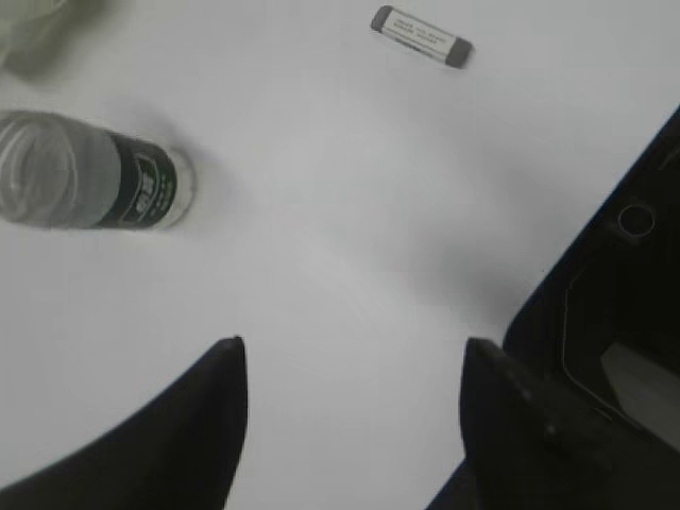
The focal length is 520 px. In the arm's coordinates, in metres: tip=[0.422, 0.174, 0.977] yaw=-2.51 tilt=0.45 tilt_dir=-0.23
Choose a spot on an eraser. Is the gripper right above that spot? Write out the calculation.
Eraser: at (417, 34)
Spot straight below the gripper: (448, 285)
Error right in the image: about -0.020 m
Error up in the image: about 0.149 m
Image right, in the arm's axes = (cos(yaw), sin(yaw)) = (cos(-2.51), sin(-2.51)) = (-0.807, -0.590)
Image up, in the arm's axes = (-sin(yaw), cos(yaw)) = (0.590, -0.807)
Move = error right * image right + error up * image up = -0.020 * (-0.807, -0.590) + 0.149 * (0.590, -0.807) = (0.104, -0.108) m
Target = tip + move = (0.422, 0.174) + (0.104, -0.108) = (0.526, 0.066) m
Length of the move = sqrt(0.104^2 + (-0.108)^2) = 0.150 m
Lined up (within 0.02 m)? 0.150 >= 0.02, so no
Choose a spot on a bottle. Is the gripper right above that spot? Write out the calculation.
Bottle: at (71, 174)
Spot straight below the gripper: (448, 285)
Error right in the image: about -0.171 m
Error up in the image: about 0.061 m
Image right, in the arm's axes = (cos(yaw), sin(yaw)) = (cos(-2.51), sin(-2.51)) = (-0.807, -0.590)
Image up, in the arm's axes = (-sin(yaw), cos(yaw)) = (0.590, -0.807)
Move = error right * image right + error up * image up = -0.171 * (-0.807, -0.590) + 0.061 * (0.590, -0.807) = (0.174, 0.052) m
Target = tip + move = (0.422, 0.174) + (0.174, 0.052) = (0.596, 0.226) m
Length of the move = sqrt(0.174^2 + 0.052^2) = 0.182 m
Lined up (within 0.02 m)? 0.182 >= 0.02, so no
